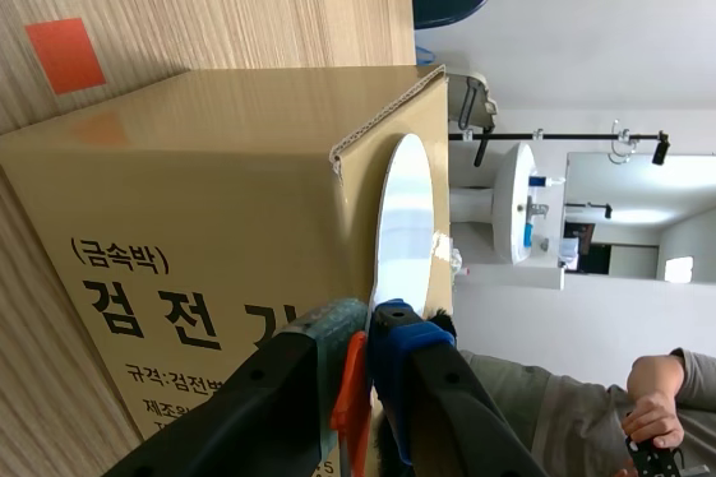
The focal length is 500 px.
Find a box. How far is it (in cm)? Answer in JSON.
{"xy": [202, 204], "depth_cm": 11.6}
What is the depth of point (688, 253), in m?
2.513
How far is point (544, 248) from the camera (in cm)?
240.1
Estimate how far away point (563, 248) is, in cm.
240.7
